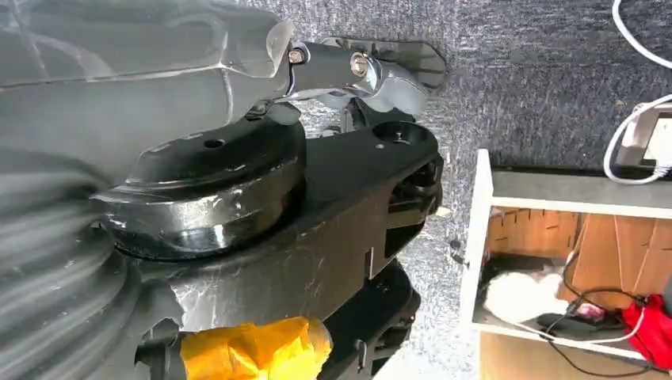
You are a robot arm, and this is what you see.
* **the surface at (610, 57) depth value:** 20.8 in.
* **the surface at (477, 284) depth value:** 26.8 in.
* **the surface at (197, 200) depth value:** 5.8 in.
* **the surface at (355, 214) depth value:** 8.9 in.
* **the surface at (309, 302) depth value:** 8.8 in.
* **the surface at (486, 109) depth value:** 24.0 in.
